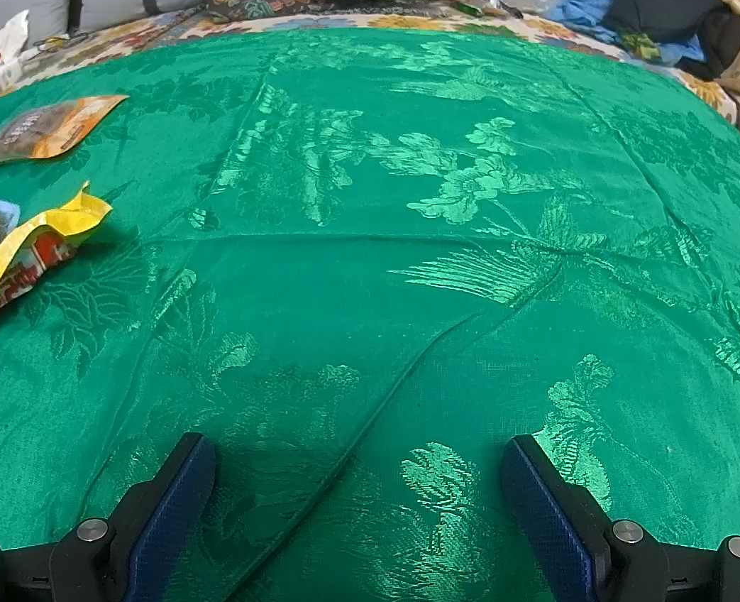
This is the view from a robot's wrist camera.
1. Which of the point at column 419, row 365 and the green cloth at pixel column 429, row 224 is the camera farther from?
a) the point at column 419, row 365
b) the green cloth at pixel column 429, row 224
b
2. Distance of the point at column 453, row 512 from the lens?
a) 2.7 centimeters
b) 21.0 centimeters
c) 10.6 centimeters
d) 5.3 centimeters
c
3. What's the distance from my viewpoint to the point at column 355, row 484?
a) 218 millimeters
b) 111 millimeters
b
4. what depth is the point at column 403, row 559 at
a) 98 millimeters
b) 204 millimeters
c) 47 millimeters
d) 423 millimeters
a
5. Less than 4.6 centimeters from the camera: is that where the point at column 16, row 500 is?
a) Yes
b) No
b
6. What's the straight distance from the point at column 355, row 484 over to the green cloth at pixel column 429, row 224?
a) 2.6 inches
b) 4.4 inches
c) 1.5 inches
b
